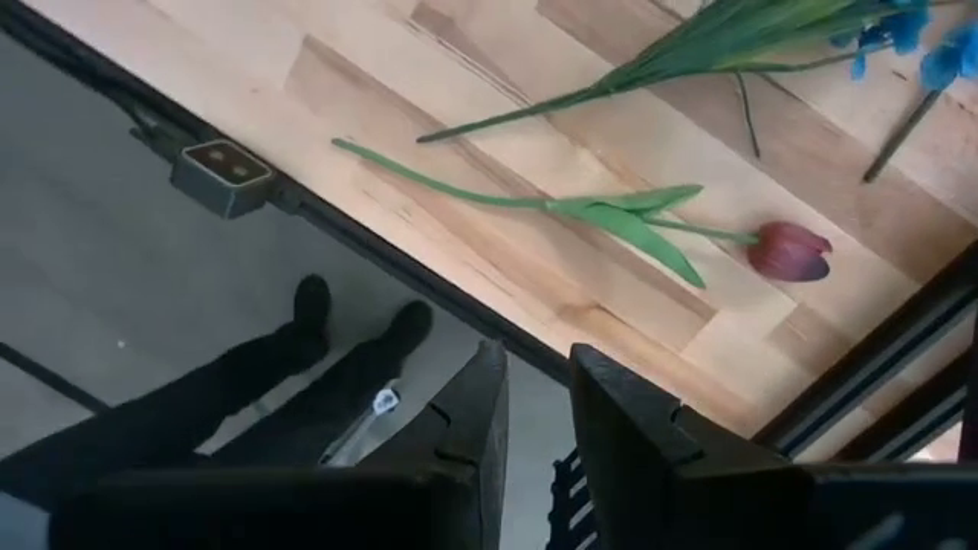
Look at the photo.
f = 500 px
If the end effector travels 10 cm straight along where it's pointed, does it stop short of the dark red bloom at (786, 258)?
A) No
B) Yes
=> B)
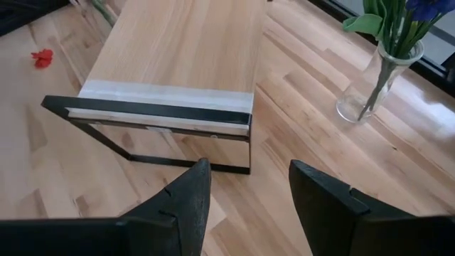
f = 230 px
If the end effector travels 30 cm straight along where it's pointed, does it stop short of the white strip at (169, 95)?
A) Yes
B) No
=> B)
